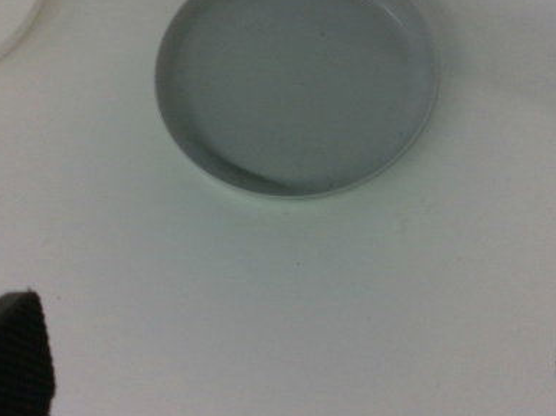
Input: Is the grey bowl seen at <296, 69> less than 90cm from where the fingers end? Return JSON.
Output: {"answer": true}
